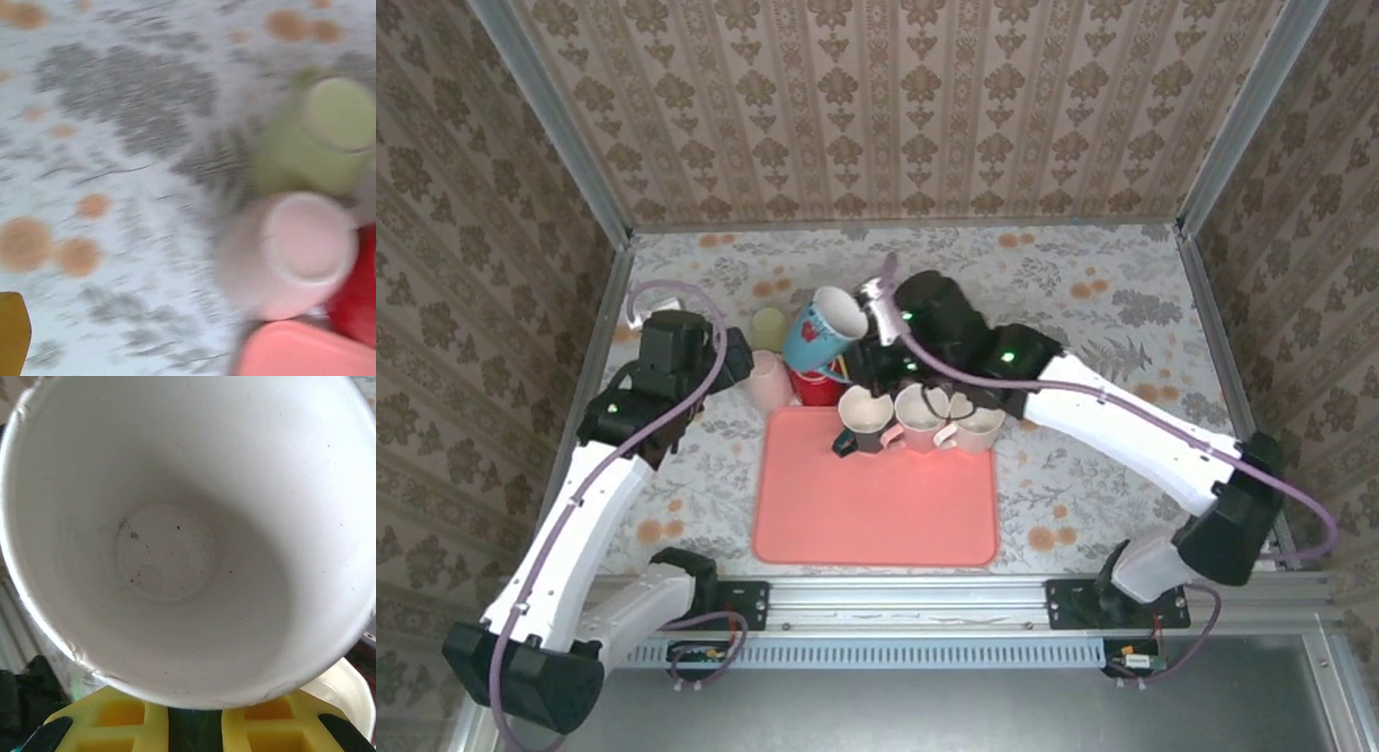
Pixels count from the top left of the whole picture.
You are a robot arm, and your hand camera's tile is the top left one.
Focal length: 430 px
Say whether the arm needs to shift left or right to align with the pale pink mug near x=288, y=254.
right
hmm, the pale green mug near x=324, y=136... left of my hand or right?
right
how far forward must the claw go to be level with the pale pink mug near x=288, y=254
4.6 in
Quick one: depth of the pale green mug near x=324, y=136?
10.4 in
